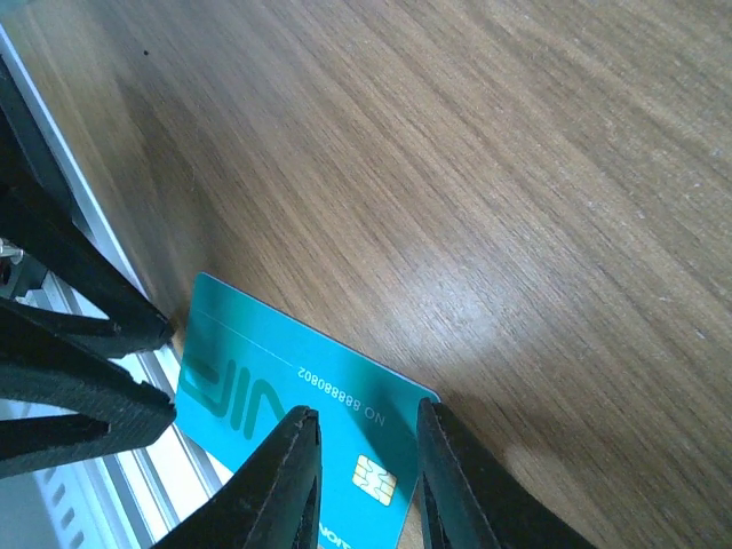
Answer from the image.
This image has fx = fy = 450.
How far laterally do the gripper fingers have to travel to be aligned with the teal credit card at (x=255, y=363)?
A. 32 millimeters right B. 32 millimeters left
B
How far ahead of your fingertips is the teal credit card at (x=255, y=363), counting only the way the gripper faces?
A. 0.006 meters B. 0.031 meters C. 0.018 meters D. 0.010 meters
B
